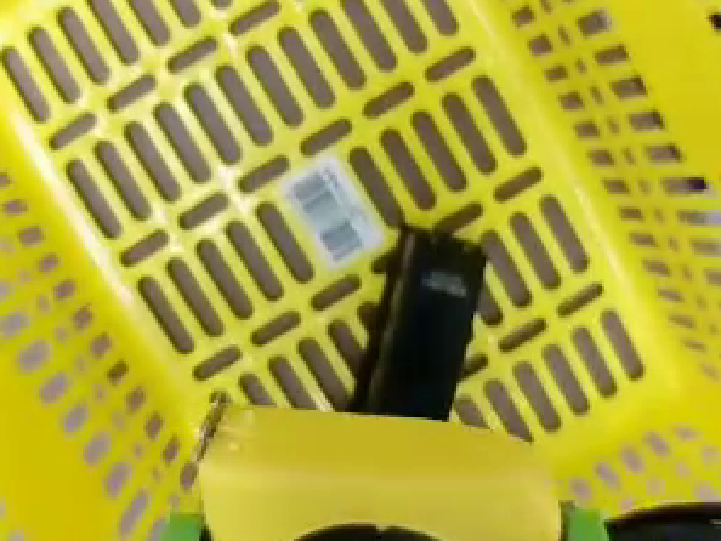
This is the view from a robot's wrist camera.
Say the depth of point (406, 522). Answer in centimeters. 13.4
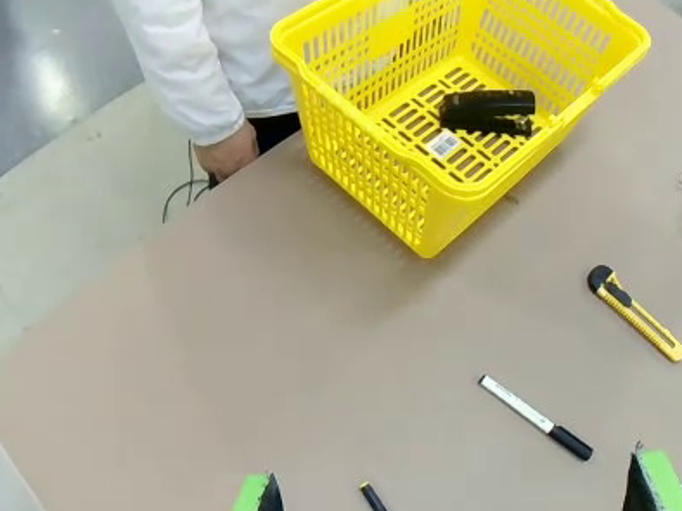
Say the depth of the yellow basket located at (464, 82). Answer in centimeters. 79.9
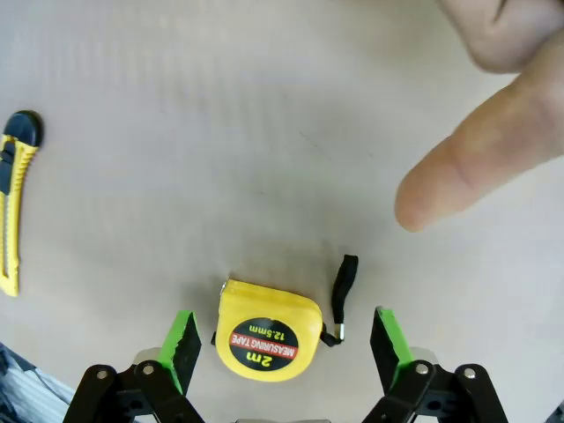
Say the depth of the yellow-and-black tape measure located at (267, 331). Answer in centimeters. 16.9
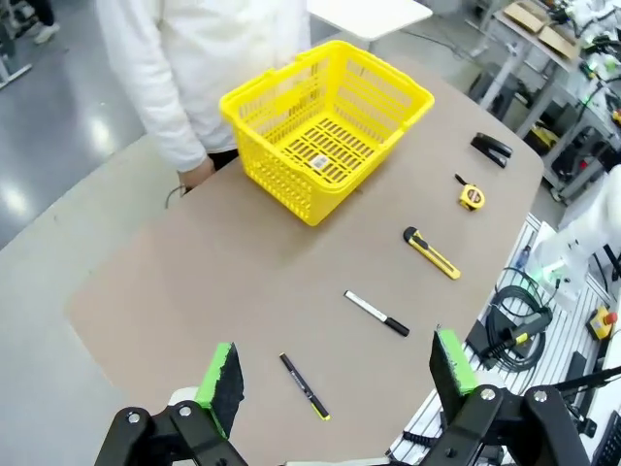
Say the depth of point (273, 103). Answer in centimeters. 64.1
